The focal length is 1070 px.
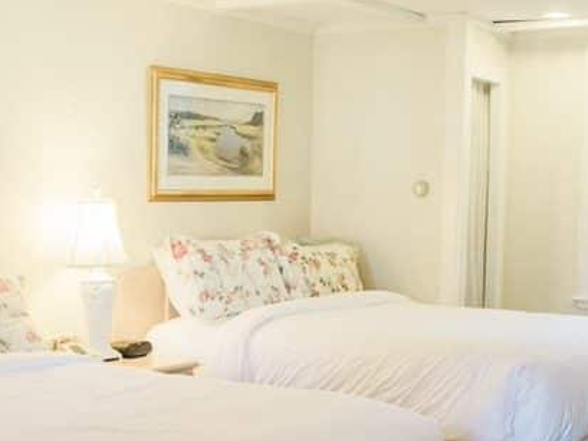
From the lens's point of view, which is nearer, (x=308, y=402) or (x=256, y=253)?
(x=308, y=402)

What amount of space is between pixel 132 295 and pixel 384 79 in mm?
2025

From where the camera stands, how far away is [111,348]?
14.9ft

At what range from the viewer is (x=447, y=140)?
5869 millimetres

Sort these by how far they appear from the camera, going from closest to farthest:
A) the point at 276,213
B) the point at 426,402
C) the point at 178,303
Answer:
the point at 426,402, the point at 178,303, the point at 276,213

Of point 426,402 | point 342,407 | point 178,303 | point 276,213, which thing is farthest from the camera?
point 276,213

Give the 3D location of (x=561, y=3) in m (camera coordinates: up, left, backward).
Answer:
(1.08, -1.33, -5.36)

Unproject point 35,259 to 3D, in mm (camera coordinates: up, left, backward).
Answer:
(-167, 1109, -4637)

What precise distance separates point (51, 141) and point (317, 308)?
1444mm

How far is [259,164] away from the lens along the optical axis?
5964 millimetres

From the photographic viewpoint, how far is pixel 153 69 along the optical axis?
5.23 metres

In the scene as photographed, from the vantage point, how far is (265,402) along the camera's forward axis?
3140 millimetres

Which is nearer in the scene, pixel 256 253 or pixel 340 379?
pixel 340 379

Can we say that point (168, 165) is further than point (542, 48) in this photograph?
No

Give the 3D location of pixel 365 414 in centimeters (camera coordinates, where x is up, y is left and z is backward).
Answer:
(-55, -21, -304)

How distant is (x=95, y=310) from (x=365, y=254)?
218cm

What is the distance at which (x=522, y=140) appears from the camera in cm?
639

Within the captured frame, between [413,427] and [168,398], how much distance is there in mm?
736

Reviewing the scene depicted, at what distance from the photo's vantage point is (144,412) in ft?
9.89

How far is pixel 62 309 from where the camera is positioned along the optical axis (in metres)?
4.73

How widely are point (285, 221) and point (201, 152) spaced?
0.83 metres

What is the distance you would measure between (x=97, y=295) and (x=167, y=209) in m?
0.99

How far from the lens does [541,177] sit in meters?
6.33
